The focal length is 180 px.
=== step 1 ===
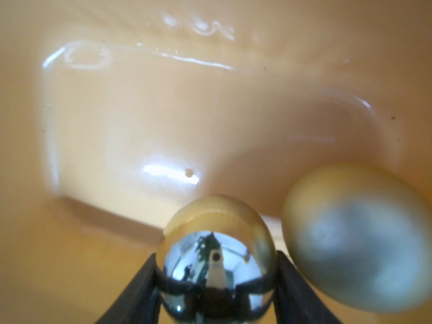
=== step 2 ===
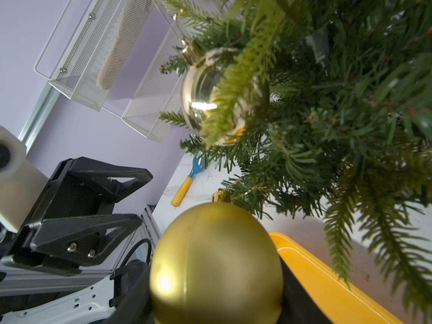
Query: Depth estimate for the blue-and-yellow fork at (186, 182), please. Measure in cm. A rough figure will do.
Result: 57 cm.
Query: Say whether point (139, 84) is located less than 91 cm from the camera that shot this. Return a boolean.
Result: True
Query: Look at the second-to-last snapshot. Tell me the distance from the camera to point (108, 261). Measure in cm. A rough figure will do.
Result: 13 cm.
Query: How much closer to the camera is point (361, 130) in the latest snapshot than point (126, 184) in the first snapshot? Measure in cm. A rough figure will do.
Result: 4 cm.
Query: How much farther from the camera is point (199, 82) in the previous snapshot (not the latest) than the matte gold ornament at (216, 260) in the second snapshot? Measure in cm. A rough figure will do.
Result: 4 cm.
